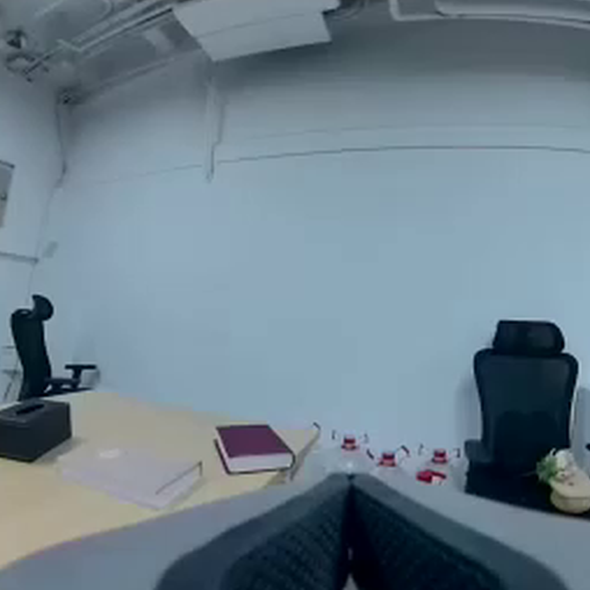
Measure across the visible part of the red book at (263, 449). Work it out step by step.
Actual size ≈ 16.6 cm
Endpoints: (219, 449), (289, 449)
Size in the image = 289 - 219 = 70 px
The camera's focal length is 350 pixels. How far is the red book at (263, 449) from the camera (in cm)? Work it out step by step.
Depth = focal length × actual size / size in the image = 350 × 16.6 / 70 = 83.0 cm
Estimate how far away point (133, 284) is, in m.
2.325
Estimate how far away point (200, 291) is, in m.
2.176
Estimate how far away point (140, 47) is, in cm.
226.2
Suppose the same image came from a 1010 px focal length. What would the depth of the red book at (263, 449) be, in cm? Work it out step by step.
Depth = focal length × actual size / size in the image = 1010 × 16.6 / 70 = 239.5 cm
